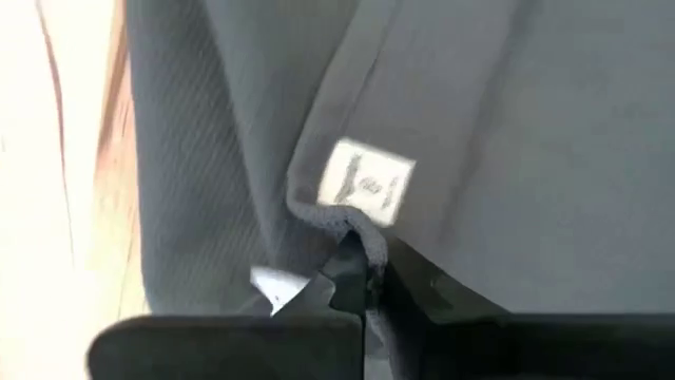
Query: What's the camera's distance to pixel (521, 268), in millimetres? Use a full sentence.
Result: Pixel (521, 268) appears at a camera distance of 139 mm.
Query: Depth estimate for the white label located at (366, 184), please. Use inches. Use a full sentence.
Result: Relative to the camera, the white label located at (366, 184) sits at a depth of 4.8 in.
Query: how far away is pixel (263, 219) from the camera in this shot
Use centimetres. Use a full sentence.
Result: The camera is separated from pixel (263, 219) by 12.6 cm.
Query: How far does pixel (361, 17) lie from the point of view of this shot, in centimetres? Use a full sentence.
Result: Measured from the camera, pixel (361, 17) is 11.9 cm away.
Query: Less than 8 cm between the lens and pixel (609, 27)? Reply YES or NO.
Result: NO
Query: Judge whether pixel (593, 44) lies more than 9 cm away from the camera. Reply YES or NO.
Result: YES
